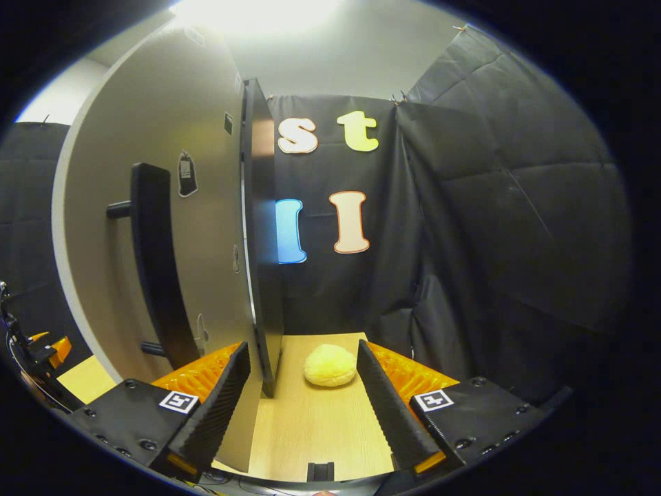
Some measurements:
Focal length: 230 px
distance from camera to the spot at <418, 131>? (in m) Maybe 0.761 metres.
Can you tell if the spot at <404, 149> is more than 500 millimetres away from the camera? yes
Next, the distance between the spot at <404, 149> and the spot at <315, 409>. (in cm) Around 117.4 centimetres.
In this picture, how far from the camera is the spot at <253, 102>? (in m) It's roughly 0.321 metres from the lens.
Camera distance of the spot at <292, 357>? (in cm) Estimated at 63.2 centimetres.
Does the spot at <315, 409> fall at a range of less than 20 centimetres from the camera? no
